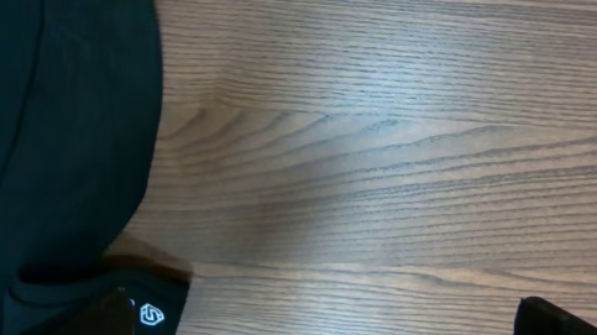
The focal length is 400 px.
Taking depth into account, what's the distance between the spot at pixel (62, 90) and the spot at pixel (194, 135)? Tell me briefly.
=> Just about 97 mm.
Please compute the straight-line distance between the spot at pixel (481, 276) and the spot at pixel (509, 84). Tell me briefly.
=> ~158 mm
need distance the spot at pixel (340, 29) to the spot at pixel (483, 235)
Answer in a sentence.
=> My estimate is 202 mm.
